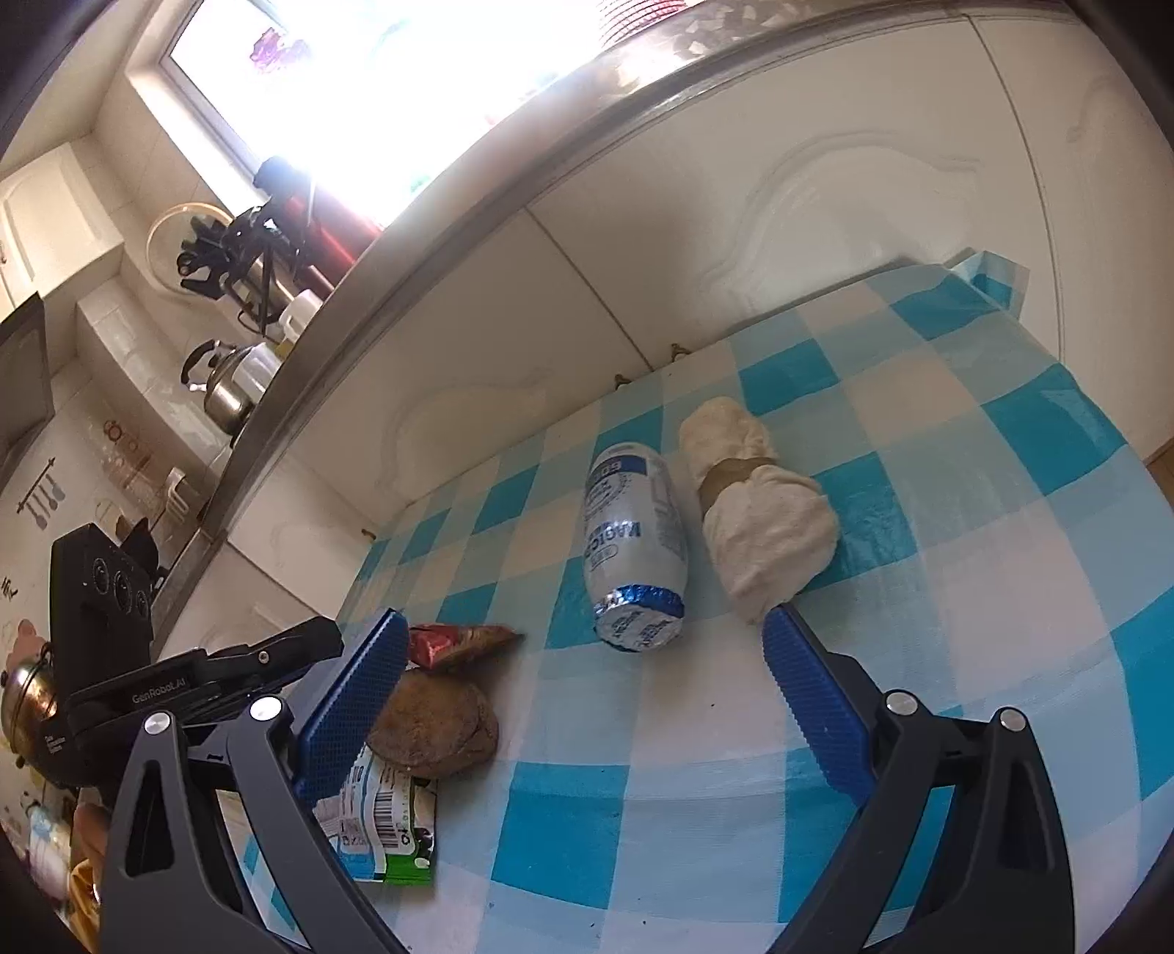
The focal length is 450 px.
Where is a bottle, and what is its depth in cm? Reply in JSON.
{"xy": [633, 538], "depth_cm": 16.6}
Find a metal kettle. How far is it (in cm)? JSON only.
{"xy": [226, 402], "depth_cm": 71.8}
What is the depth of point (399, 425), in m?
0.425
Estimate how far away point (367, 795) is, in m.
0.170
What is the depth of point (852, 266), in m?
0.264
